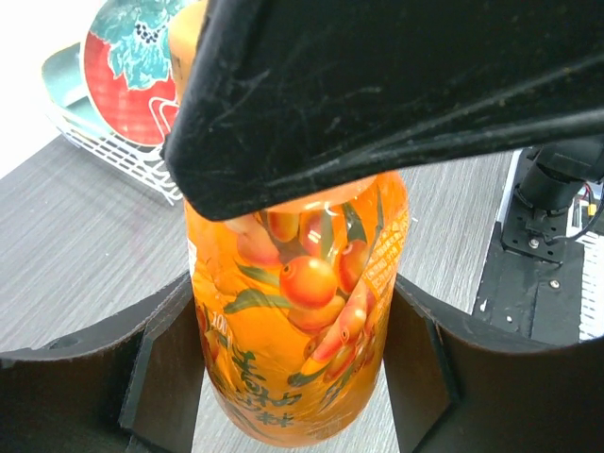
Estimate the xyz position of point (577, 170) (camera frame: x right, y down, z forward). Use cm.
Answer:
(29.7, -6.3, 39.6)

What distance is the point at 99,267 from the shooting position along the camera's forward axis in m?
0.465

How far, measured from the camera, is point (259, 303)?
8.3 centimetres

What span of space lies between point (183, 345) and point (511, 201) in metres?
0.505

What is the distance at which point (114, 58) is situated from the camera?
478 mm

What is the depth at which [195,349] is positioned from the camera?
4.67 inches

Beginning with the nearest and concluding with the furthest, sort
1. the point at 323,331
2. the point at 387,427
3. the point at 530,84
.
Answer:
1. the point at 530,84
2. the point at 323,331
3. the point at 387,427

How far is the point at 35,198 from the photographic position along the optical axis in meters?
0.542

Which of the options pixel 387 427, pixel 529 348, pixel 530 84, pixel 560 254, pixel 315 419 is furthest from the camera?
pixel 560 254

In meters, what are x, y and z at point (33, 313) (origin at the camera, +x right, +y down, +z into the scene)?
(-0.316, 0.100, 0.430)

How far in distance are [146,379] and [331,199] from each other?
56mm

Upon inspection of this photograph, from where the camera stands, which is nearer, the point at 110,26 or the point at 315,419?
the point at 315,419

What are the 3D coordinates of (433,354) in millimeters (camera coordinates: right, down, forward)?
(30, 29, 84)

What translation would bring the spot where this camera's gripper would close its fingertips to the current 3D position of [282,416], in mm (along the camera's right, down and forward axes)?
(-2, 34, -46)

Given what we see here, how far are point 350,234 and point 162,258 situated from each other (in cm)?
43.4

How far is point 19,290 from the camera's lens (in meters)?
0.450

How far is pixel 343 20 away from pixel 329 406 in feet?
0.321

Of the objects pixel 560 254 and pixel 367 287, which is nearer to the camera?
pixel 367 287

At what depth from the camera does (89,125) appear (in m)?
0.519

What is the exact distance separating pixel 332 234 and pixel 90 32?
0.500m

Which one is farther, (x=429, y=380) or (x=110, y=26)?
(x=110, y=26)

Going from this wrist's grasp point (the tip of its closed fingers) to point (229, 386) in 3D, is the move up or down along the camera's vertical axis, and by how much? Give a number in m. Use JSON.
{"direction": "down", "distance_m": 0.026}

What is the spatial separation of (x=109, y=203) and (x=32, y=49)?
299 mm

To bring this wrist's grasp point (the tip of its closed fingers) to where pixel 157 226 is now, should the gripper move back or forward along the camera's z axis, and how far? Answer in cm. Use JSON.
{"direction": "forward", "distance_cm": 35.2}

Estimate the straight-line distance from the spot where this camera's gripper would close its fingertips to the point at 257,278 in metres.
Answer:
0.070

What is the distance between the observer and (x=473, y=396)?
0.066 m

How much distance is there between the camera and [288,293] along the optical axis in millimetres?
81
